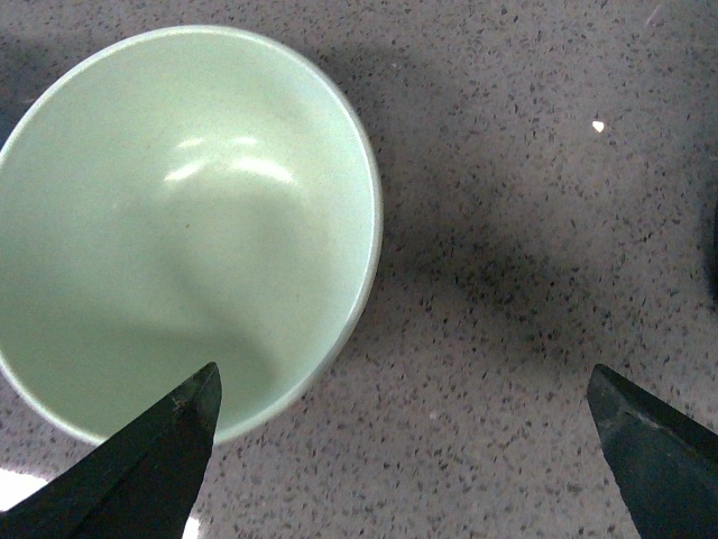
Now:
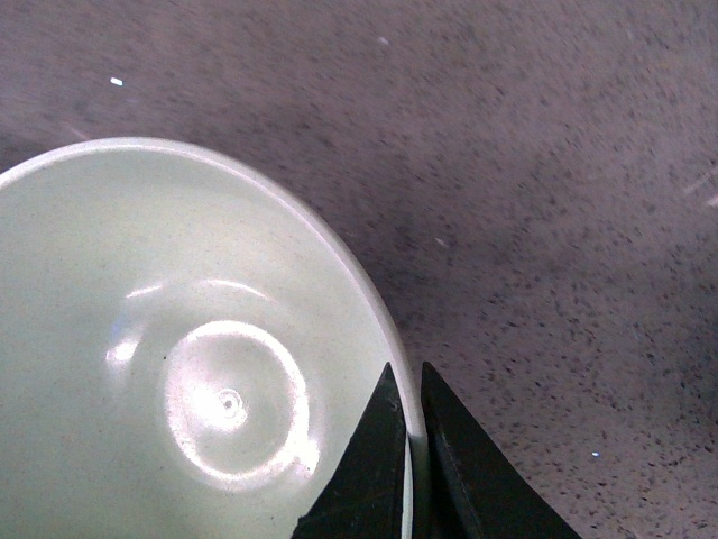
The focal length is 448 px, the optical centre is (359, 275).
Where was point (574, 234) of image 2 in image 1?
[528, 35]
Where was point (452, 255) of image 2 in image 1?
[406, 74]
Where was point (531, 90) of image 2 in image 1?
out of view
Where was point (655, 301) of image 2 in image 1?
[614, 87]
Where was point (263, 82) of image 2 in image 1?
out of view
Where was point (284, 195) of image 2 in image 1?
moved
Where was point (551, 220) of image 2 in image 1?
[503, 26]
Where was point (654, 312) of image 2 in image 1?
[614, 98]
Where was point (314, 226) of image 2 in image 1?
moved
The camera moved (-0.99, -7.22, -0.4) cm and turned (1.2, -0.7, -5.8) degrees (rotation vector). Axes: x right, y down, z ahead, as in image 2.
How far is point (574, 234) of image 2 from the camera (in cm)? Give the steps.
Match in image 1: (528, 35)
Lens distortion: small
Corrected for the turn = (528, 35) rotated by (-1.2, 0.7, 5.8) degrees = (555, 64)
Shift in y = 64 - 234 = -170 px
Pixels from centre = 64 - 275 = -211 px
Depth = (focal length * move down - pixels from centre * move ahead) / shift = (448 * (-7.22) - (-211) * (-0.4)) / (-170) = (-3234.56 - 84.4) / (-170) = -3318.96 / (-170) = 19.5 cm
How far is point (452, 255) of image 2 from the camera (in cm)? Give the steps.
Match in image 1: (406, 74)
Lens distortion: small
Corrected for the turn = (406, 74) rotated by (-1.2, 0.7, 5.8) degrees = (431, 91)
Shift in y = 91 - 255 = -164 px
Pixels from centre = 91 - 275 = -184 px
Depth = (focal length * move down - pixels from centre * move ahead) / shift = (448 * (-7.22) - (-184) * (-0.4)) / (-164) = (-3234.56 - 73.6) / (-164) = -3308.16 / (-164) = 20.2 cm
